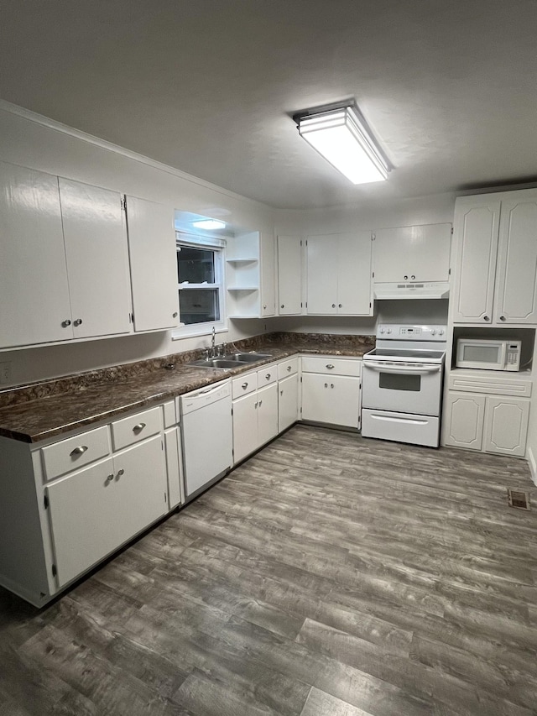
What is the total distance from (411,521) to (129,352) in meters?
2.32

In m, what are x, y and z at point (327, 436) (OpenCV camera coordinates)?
(0.63, 0.84, 4.12)

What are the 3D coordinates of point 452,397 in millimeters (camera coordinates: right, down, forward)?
(1757, 376, 3678)

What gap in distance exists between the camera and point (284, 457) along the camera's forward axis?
3.62 m

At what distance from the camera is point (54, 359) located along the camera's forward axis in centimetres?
237

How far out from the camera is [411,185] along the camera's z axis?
3.44 m

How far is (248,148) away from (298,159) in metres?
0.38

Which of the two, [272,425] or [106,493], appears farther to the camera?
[272,425]

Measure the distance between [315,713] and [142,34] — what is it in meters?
2.53

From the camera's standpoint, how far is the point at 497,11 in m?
1.28

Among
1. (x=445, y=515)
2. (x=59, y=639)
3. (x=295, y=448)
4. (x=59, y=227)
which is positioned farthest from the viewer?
(x=295, y=448)

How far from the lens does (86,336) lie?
2.26 metres

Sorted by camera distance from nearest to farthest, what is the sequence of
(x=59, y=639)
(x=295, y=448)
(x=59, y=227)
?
1. (x=59, y=639)
2. (x=59, y=227)
3. (x=295, y=448)

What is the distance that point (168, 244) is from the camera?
110 inches

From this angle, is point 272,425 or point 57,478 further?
point 272,425

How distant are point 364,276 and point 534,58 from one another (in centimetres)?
265

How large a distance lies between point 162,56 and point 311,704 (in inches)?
99.9

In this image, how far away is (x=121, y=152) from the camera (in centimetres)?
248

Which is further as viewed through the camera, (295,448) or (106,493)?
(295,448)

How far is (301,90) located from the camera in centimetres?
178

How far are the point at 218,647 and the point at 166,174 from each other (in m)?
2.93

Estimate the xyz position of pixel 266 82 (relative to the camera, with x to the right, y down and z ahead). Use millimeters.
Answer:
(-9, -1218, 1706)

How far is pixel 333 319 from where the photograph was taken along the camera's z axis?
469cm
